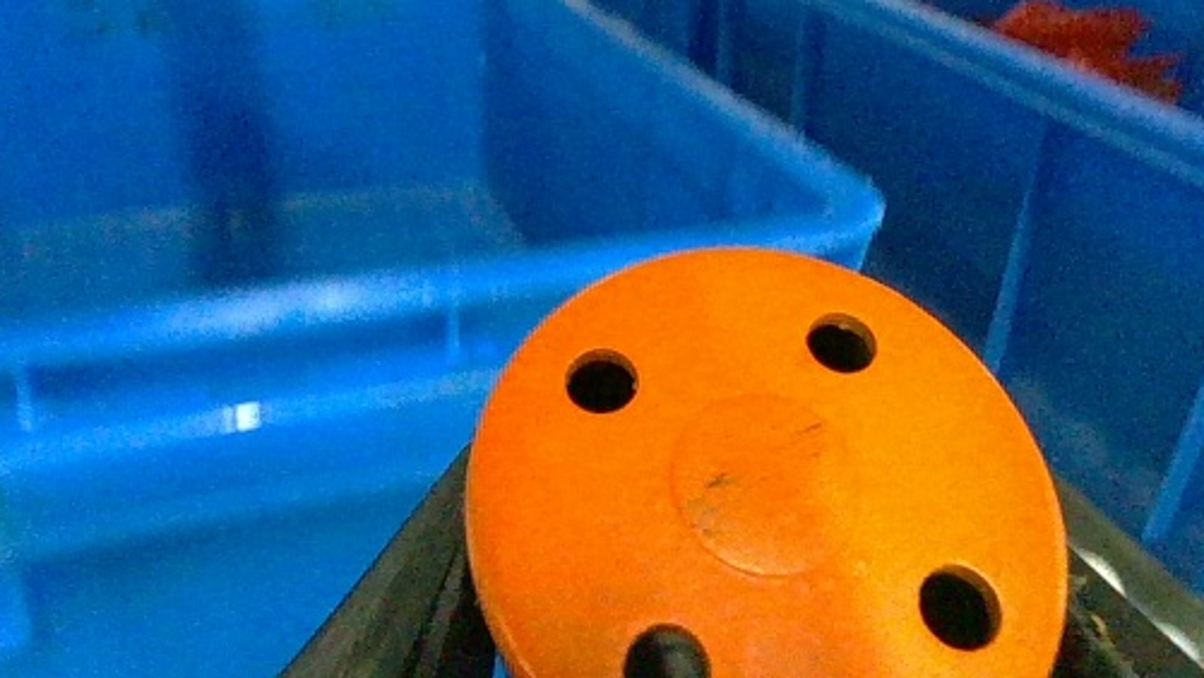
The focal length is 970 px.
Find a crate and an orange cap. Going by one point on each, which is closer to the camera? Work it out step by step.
Crate: pixel (195, 232), depth ≈ 57.4 cm
Orange cap: pixel (767, 532), depth ≈ 6.6 cm
Comparison: 6.6 < 57.4
Closer to the camera: orange cap
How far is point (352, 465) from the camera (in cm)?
20.1
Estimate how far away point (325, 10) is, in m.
0.568
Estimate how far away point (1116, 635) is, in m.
0.070
